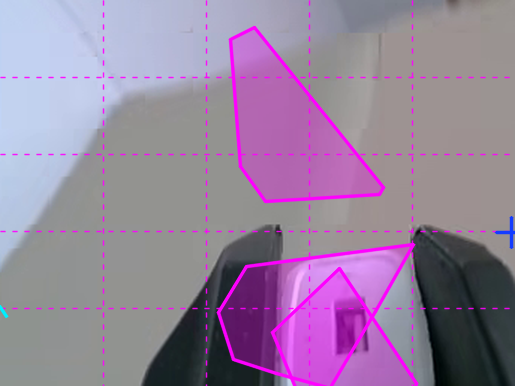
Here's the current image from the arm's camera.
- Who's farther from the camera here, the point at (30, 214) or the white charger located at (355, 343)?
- the point at (30, 214)
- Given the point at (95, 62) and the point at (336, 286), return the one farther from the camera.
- the point at (95, 62)
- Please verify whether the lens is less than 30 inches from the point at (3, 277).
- yes
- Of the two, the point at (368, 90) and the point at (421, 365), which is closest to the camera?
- the point at (421, 365)
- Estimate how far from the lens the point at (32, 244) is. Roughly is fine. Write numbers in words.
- twenty-five inches
